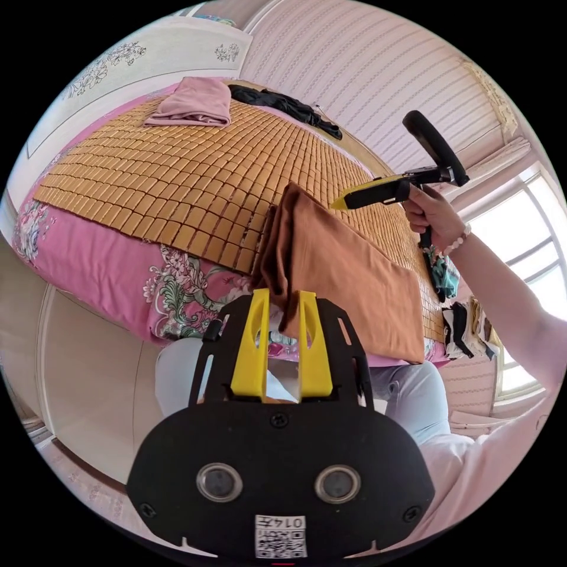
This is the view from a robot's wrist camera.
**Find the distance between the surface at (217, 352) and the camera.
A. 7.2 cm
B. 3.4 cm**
A.

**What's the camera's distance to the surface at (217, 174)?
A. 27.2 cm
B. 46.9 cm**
A.

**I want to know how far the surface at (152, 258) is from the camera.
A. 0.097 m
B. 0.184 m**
B.

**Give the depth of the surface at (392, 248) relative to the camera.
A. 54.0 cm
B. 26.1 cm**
A.

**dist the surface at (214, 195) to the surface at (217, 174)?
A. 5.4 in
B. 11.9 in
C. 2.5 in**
C.

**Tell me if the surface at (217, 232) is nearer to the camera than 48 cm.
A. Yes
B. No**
A.

